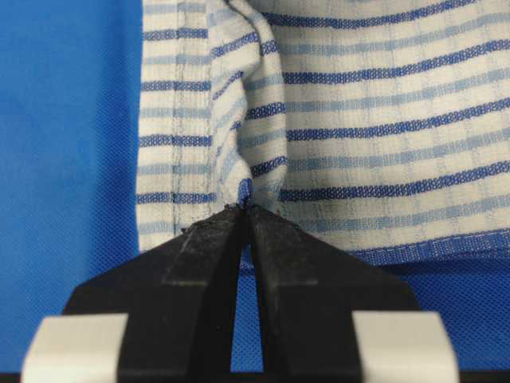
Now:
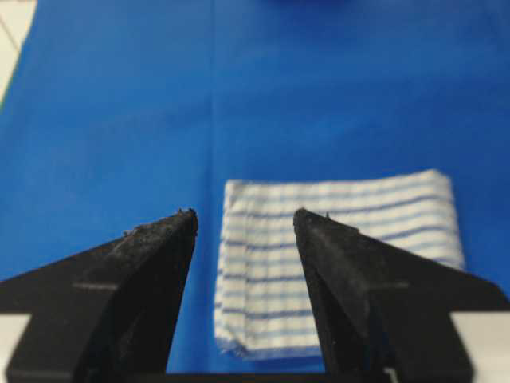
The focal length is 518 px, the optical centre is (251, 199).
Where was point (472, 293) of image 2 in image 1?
on the gripper
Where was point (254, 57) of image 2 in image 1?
out of view
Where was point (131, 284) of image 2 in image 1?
on the gripper
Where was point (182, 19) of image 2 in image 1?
out of view
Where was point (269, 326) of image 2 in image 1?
hidden
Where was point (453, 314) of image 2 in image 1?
on the gripper
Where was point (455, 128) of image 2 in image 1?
out of view
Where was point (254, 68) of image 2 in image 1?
out of view
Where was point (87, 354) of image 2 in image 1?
on the gripper
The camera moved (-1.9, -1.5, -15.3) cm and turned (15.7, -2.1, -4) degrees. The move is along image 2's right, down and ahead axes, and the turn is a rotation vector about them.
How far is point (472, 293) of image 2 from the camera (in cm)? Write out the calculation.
Match in image 1: it moves with the camera, so can't triangulate
Depth ≈ 8.2 cm
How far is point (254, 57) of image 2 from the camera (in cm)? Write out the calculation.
Match in image 1: out of view, so can't triangulate
Depth ≈ 54.6 cm
